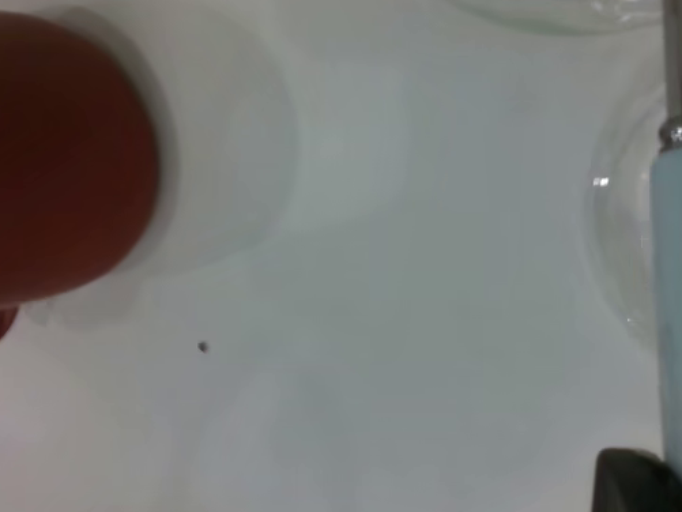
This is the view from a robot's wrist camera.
In this picture, how far from the camera is pixel x=60, y=481? 36.0 cm
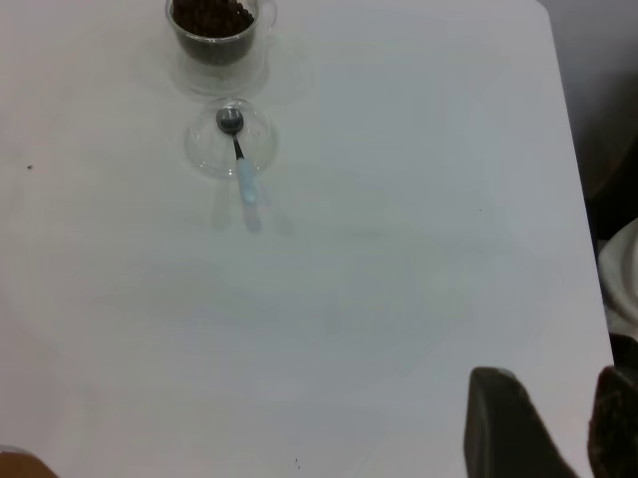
In this picture, how far from the camera is pixel x=39, y=119? 57.5 cm
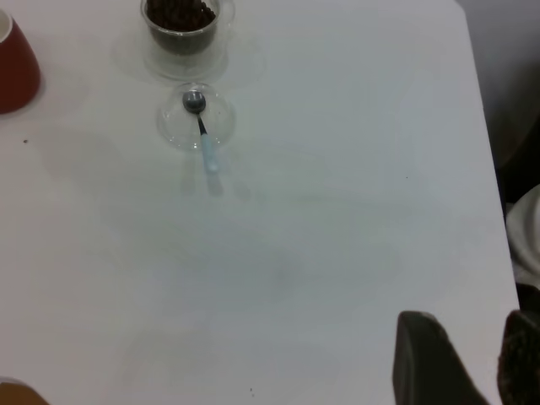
In this picture, how far from the camera is pixel x=493, y=14? 83.5 cm
